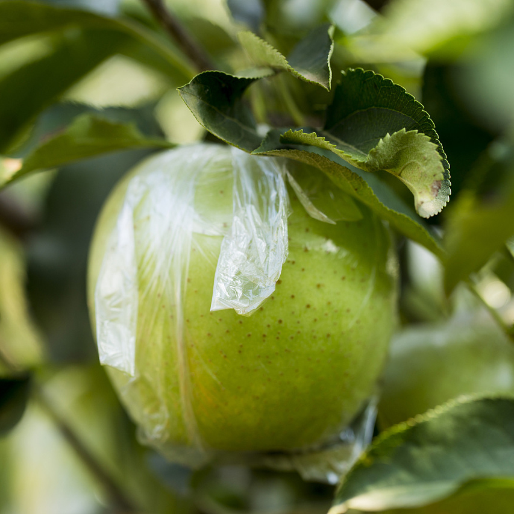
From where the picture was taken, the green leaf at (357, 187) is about 175 mm away.
